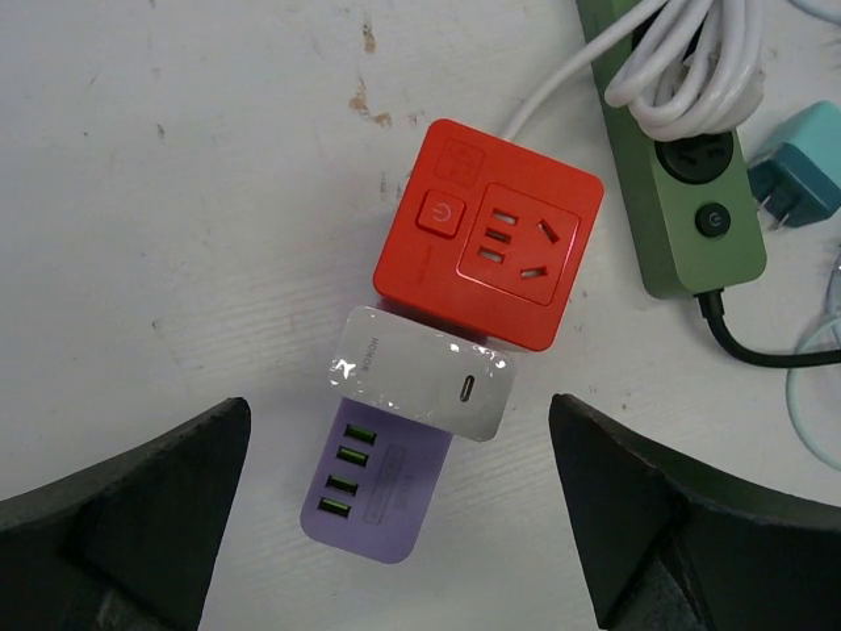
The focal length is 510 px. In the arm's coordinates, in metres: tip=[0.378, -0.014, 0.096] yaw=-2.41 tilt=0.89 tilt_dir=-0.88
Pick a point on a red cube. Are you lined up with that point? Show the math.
Red cube: pixel (489, 230)
Where the gripper would land if lowered vertically: (400, 402)
Offset right in the picture ~ 0.027 m
Offset up in the picture ~ 0.052 m
Picture right, in the arm's axes = (cos(yaw), sin(yaw)) = (cos(-2.41), sin(-2.41)) = (-0.744, -0.668)
Picture up, in the arm's axes = (-sin(yaw), cos(yaw)) = (0.668, -0.744)
Move = offset right * picture right + offset up * picture up = 0.027 * (-0.744, -0.668) + 0.052 * (0.668, -0.744) = (0.015, -0.057) m
Goal = tip + move = (0.378, -0.014) + (0.015, -0.057) = (0.393, -0.071) m
Length of the move = sqrt(0.015**2 + (-0.057)**2) = 0.059 m
Lined up (within 0.02 m)? 0.059 >= 0.02, so no
